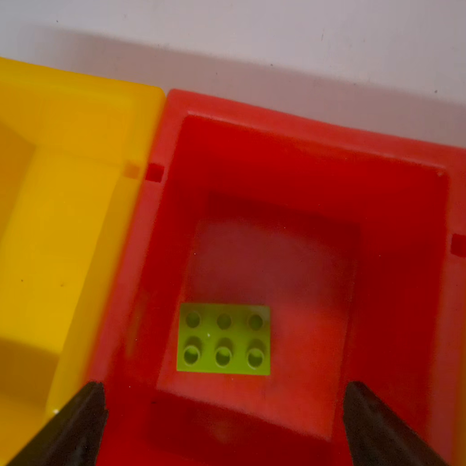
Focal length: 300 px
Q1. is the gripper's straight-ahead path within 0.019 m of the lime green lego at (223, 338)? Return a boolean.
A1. False

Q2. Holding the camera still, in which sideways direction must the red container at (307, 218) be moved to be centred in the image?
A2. left

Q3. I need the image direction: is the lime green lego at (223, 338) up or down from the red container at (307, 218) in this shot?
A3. down

